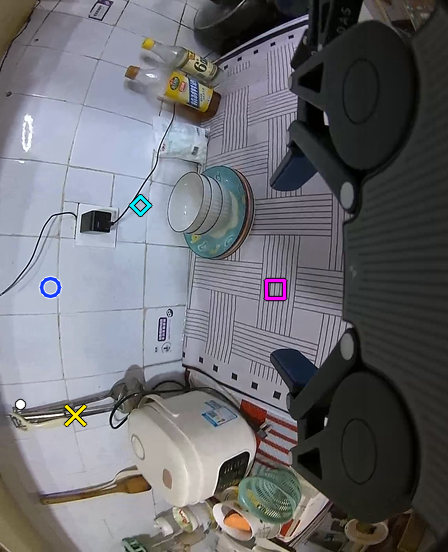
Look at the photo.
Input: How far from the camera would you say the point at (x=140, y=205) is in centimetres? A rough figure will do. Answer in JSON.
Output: {"estimate_cm": 57}
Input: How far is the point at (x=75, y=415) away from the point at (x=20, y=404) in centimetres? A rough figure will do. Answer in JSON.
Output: {"estimate_cm": 13}
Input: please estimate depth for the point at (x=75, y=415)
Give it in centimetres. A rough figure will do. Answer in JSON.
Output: {"estimate_cm": 45}
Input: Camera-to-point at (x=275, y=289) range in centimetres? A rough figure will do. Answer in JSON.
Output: {"estimate_cm": 48}
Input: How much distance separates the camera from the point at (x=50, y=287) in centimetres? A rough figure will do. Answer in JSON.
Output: {"estimate_cm": 44}
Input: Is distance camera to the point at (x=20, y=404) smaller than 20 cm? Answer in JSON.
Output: {"estimate": false}
